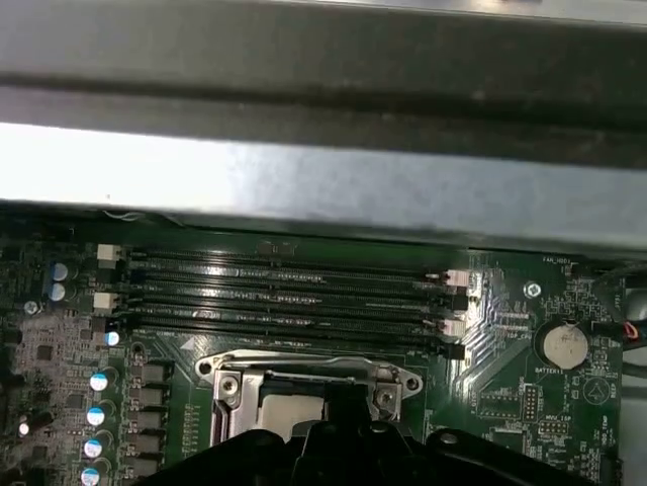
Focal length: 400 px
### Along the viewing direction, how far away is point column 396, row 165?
around 3.5 centimeters

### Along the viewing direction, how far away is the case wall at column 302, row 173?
around 3.5 centimeters

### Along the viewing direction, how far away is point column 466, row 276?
around 16.6 centimeters

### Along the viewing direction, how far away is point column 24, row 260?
around 18.4 centimeters

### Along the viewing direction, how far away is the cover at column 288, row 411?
around 17.3 centimeters

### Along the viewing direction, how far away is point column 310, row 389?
around 17.5 centimeters

